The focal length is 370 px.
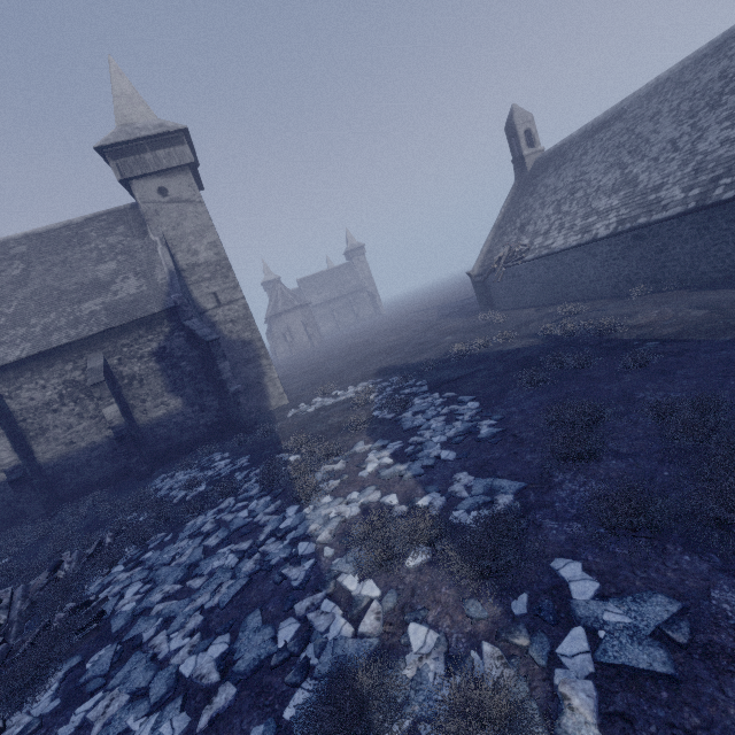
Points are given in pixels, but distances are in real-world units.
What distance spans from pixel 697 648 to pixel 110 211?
84.7 ft

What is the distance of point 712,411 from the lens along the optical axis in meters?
5.89

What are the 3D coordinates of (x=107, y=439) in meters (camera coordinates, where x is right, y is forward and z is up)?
(-12.23, 17.28, -3.38)

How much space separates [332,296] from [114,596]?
2814 inches

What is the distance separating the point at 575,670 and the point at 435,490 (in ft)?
12.5

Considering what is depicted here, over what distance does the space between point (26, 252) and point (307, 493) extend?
2038 cm

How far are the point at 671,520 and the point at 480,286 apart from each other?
24435mm

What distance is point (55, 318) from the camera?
16.9 meters

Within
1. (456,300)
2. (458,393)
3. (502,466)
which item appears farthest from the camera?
(456,300)

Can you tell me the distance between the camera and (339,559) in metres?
6.21

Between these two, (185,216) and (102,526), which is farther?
(185,216)

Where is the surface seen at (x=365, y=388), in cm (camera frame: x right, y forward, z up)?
(-8, 1641, -95)

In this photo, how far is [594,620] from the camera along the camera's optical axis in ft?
12.4

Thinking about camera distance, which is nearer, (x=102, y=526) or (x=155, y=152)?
(x=102, y=526)

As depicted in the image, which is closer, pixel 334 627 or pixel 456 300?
pixel 334 627

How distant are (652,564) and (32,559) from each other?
1569 centimetres

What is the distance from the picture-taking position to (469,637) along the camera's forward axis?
418 centimetres

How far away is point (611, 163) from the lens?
18531mm

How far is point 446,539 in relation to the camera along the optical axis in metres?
5.72

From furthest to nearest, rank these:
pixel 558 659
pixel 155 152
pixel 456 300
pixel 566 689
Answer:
pixel 456 300, pixel 155 152, pixel 558 659, pixel 566 689

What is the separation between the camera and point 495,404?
10.3m

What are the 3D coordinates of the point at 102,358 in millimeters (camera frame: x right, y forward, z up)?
(-12088, 16781, 393)

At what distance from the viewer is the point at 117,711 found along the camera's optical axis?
488 centimetres
